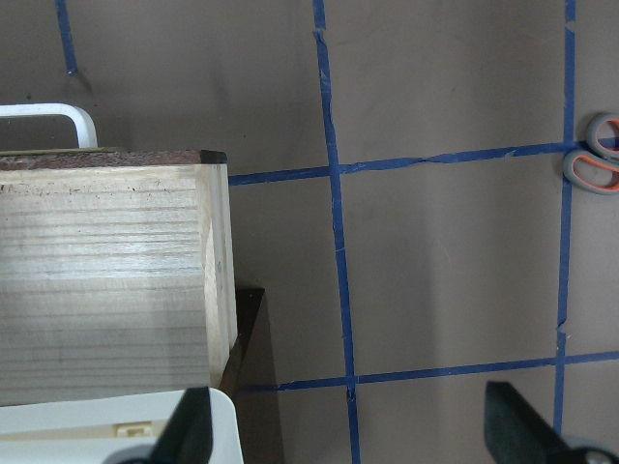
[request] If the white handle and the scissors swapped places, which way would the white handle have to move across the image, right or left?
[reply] right
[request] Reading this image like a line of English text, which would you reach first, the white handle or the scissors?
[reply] the white handle
